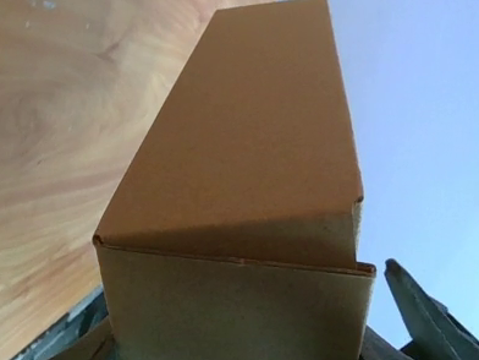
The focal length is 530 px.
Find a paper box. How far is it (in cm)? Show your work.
Location: (238, 283)
Edges: (105, 288), (355, 253)
Span in the image = sqrt((355 - 105)^2 + (288 - 253)^2) = 252 px
Physical span: about 4.6 cm
Depth = focal length * physical span / span in the image = 530 * 4.6 / 252 = 9.7 cm
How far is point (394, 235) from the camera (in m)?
0.834
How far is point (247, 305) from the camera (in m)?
0.098
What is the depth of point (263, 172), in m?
0.104
